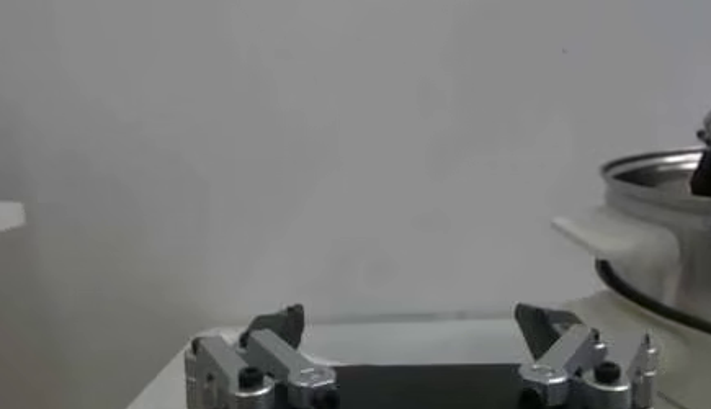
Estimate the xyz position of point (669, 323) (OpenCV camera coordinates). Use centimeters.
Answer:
(17.2, 6.5, 28.5)

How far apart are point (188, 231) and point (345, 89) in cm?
27.4

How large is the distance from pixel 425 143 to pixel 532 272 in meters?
0.211

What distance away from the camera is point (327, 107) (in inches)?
25.46

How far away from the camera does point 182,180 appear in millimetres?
690

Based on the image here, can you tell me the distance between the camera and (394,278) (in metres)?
0.689

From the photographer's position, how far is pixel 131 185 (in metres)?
0.698

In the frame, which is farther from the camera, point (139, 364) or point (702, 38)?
point (139, 364)

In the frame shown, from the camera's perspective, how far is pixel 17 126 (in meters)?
0.697

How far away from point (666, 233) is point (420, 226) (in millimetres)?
397

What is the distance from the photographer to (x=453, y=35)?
610mm

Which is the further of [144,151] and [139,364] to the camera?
[139,364]

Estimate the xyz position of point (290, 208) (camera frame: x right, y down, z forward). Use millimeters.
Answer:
(-81, 5, 682)

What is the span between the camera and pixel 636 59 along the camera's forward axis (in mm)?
593

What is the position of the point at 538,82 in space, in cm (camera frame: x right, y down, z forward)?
(21.4, -14.2, 61.2)

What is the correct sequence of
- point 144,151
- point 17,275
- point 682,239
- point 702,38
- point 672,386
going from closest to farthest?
point 682,239
point 672,386
point 702,38
point 144,151
point 17,275

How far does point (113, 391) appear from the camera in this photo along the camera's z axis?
77.6 centimetres

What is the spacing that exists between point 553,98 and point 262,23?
1.159 feet

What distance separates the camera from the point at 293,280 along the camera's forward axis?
705mm

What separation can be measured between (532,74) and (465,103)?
8.4 cm

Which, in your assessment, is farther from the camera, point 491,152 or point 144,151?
point 144,151

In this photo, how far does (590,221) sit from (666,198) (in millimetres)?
53

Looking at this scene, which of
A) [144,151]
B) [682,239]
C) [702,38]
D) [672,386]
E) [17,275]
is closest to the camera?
[682,239]
